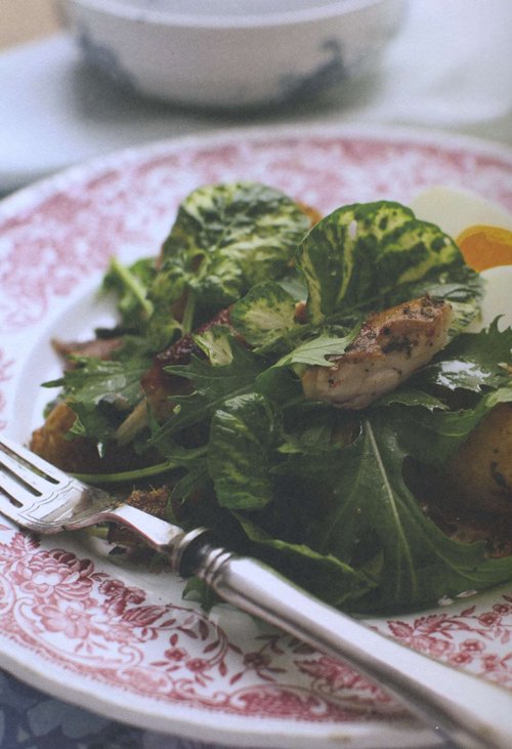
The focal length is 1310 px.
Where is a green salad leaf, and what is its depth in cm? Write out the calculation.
Pixel: (380, 262)
Edge pixels: (298, 258), (476, 275)
Apparent span = sqrt((476 - 298)^2 + (275 - 258)^2) = 179 px
Real span: about 6.5 cm
Distance from the camera = focal length * real span / apparent span = 1310 * 6.5 / 179 = 47.6 cm
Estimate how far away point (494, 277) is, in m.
0.489
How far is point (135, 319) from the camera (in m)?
0.563
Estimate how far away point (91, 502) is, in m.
0.452
